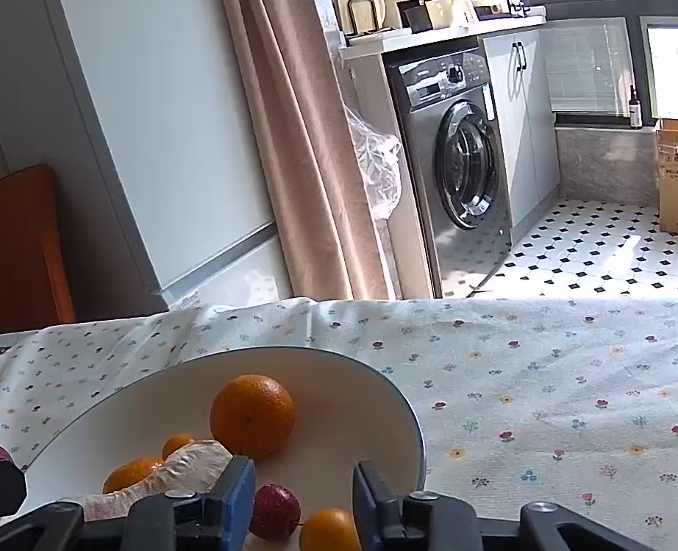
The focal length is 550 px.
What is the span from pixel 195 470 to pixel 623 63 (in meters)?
2.672

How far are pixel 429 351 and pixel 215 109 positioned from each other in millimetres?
872

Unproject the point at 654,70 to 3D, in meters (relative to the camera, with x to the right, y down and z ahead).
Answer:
(1.470, -0.990, 2.122)

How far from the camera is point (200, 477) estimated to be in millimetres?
223

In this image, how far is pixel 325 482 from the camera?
0.243 m

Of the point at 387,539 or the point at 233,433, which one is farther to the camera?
the point at 233,433

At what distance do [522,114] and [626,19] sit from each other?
755mm

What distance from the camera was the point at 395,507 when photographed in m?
0.096

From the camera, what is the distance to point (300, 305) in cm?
43.8

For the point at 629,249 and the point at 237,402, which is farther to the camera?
the point at 629,249

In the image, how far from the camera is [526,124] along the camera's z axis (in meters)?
2.204

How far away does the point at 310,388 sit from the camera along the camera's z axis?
11.11 inches

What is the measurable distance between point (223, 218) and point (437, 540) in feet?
3.508

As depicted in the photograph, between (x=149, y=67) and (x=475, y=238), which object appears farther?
(x=475, y=238)

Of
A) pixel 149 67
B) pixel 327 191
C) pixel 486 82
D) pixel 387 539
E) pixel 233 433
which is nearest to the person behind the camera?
pixel 387 539

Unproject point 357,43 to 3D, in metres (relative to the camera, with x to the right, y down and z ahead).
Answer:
(0.058, -0.663, 1.464)

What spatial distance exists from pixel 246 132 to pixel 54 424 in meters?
0.882

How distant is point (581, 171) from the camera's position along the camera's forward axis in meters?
2.492

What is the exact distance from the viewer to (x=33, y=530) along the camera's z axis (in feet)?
0.240

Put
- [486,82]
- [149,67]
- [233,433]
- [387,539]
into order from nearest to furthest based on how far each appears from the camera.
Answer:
[387,539] < [233,433] < [149,67] < [486,82]

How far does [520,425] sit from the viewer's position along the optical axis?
25.9 centimetres

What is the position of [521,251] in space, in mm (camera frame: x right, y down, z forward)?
(740, -107, 2143)

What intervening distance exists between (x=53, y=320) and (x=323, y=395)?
86.9cm
